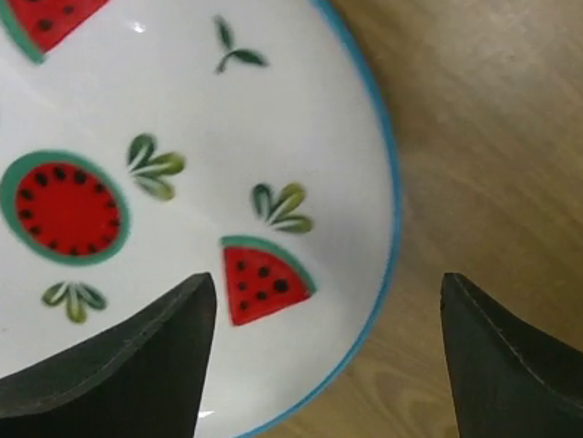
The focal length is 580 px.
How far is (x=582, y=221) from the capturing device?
0.190 metres

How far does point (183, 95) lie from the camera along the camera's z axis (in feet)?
0.580

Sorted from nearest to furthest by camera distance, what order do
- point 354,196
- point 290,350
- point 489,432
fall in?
point 489,432 < point 354,196 < point 290,350

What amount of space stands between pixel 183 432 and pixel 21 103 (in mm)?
114

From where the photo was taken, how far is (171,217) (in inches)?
7.66

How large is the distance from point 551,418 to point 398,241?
0.432 feet

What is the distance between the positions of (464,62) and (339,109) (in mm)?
41

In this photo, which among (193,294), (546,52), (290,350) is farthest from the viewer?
(290,350)

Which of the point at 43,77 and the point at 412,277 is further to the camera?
the point at 412,277

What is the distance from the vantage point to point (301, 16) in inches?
6.55

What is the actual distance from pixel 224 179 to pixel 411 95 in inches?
2.55

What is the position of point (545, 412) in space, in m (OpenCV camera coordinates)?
(0.031, 0.024, 0.068)

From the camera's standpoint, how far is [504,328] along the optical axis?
0.329 ft

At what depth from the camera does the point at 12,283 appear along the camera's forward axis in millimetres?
213

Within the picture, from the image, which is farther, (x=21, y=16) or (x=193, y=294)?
(x=21, y=16)

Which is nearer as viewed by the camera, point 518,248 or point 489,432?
point 489,432

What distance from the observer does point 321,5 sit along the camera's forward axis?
0.545 feet

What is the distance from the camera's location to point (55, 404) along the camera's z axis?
75 millimetres

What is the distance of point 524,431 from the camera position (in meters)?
0.076

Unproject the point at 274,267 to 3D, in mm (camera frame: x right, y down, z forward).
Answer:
(-5, 17, 200)

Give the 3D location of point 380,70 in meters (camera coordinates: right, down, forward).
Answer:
(0.027, -0.045, 0.174)

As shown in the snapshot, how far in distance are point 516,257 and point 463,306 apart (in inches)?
3.58

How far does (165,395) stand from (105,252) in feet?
0.327
